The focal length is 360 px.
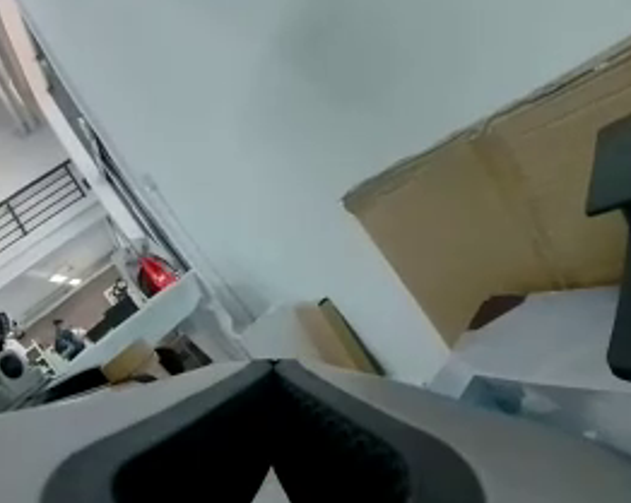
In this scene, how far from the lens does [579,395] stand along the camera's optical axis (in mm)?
276

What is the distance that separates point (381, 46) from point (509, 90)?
15.6 centimetres

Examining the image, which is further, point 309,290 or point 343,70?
point 309,290

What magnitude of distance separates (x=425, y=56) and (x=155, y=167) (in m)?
1.431

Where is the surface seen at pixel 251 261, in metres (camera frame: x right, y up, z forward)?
(-0.229, -0.037, 1.302)

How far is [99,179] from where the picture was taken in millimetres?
4961

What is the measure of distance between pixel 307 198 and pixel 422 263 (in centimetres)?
28.1

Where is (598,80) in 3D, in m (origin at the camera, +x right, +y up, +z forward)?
(0.232, 0.127, 0.235)

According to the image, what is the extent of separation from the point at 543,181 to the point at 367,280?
0.475 m

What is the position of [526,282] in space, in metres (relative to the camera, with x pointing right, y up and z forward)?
(0.261, -0.044, 0.429)

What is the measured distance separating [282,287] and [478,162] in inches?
36.81

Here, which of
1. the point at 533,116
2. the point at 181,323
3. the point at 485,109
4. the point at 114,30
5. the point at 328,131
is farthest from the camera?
the point at 181,323

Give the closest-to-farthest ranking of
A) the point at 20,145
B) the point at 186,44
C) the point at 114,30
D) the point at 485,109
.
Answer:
the point at 485,109, the point at 186,44, the point at 114,30, the point at 20,145

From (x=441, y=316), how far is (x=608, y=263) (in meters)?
0.321

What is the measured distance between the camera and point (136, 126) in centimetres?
133.6

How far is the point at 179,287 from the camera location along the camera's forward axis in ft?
3.841

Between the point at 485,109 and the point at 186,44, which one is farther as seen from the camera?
the point at 186,44

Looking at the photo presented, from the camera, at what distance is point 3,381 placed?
0.625 ft

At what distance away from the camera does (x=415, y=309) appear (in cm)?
70.8

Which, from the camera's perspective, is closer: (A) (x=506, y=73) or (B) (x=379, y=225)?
(A) (x=506, y=73)

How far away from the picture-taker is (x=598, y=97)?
24.4 cm

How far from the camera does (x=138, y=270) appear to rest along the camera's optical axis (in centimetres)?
441.1

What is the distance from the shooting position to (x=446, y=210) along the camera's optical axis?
0.461m
